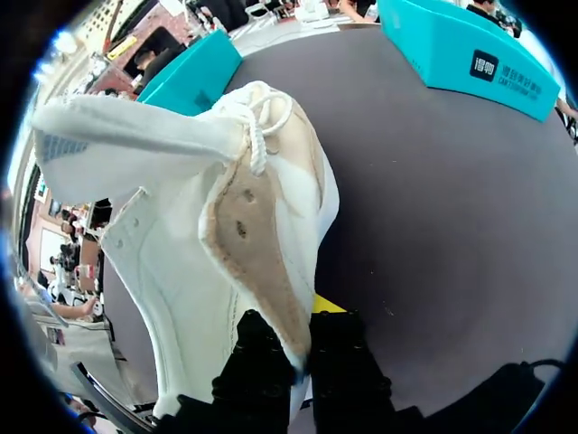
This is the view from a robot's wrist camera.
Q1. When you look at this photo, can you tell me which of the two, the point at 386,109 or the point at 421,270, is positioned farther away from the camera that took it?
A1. I think the point at 386,109.

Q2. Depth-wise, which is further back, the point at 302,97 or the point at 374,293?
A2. The point at 302,97, by depth.

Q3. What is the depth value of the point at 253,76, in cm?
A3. Depth: 32.9 cm.

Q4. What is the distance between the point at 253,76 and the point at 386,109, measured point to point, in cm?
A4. Looks like 31.4 cm.

